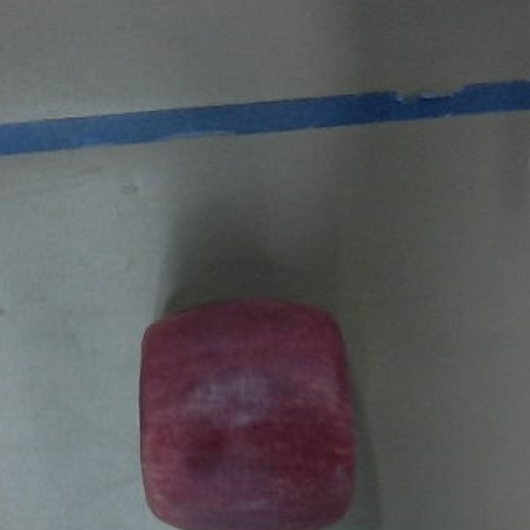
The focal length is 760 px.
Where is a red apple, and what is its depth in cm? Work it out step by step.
Position in the image: (245, 411)
Opposite edges: (141, 418), (351, 418)
Apparent size = 351 - 141 = 210 px
Physical size: about 6.1 cm
Depth = focal length * physical size / apparent size = 760 * 6.1 / 210 = 22.1 cm
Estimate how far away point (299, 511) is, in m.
0.223
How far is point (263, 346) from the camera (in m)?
0.219
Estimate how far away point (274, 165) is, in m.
0.260
